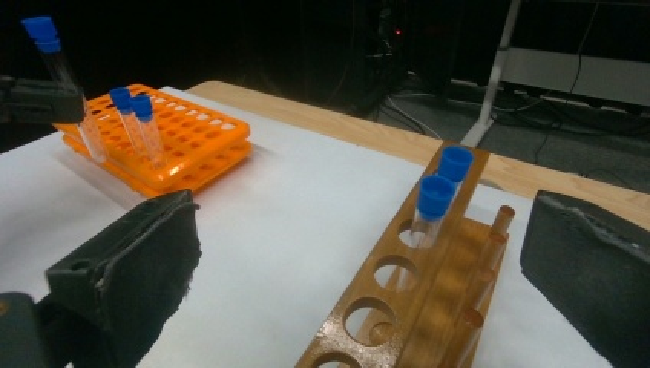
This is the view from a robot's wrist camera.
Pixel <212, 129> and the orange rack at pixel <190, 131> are 2.4 centimetres apart.
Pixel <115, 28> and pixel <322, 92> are 85.5 centimetres apart.
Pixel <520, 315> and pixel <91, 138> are 36.6 centimetres apart.
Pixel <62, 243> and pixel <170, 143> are 13.5 centimetres apart.
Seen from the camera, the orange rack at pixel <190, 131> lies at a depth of 36.9 centimetres.
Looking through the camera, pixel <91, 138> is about 28.3 centimetres away.
